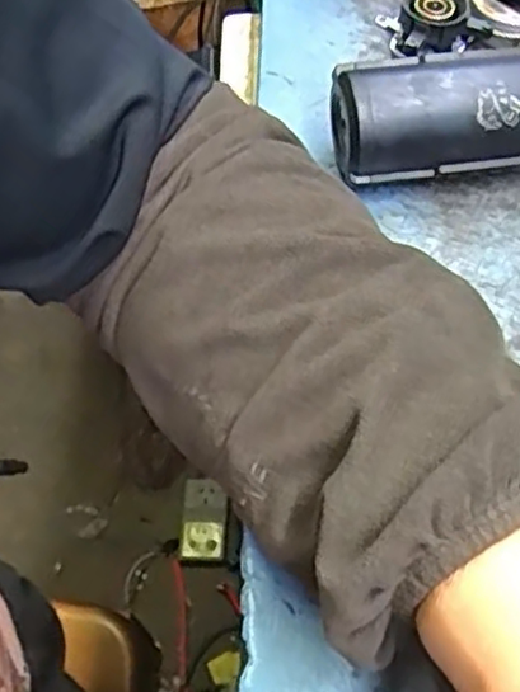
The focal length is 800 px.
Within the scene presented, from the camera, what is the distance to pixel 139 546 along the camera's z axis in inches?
45.09

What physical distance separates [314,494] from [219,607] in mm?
902

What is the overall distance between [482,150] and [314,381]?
0.610ft

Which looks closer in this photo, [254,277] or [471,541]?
[471,541]

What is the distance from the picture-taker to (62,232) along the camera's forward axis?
283mm

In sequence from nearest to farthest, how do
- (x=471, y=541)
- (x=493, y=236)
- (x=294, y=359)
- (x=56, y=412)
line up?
(x=471, y=541)
(x=294, y=359)
(x=493, y=236)
(x=56, y=412)

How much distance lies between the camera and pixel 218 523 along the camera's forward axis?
1139 millimetres

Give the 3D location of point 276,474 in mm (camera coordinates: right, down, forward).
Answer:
(6, 39, 250)

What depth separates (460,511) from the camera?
21.5 cm

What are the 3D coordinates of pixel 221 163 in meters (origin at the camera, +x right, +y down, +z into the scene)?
(-0.013, -0.066, 0.286)

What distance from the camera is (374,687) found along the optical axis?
0.28m

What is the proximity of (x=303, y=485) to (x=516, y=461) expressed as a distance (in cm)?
6.4

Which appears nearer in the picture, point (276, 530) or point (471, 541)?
point (471, 541)

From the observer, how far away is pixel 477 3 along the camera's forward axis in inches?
17.71

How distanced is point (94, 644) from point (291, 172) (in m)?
0.48

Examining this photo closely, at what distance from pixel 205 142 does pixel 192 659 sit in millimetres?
906

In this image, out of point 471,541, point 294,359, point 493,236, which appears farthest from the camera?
point 493,236

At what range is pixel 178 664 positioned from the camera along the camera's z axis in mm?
1062

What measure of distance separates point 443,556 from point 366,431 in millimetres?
39

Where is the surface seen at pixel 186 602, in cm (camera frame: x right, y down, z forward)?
(-9.4, 33.8, 110.2)

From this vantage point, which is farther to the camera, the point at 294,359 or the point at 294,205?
the point at 294,205

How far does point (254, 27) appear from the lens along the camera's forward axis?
0.50 m

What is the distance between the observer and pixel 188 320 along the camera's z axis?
273 millimetres
